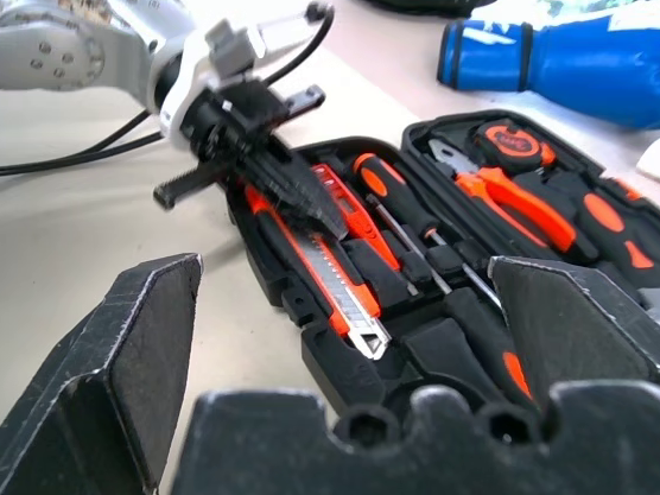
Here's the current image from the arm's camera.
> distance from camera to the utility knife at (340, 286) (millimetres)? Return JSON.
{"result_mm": 264}
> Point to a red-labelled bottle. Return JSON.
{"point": null}
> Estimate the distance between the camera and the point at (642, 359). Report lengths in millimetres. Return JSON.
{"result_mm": 61}
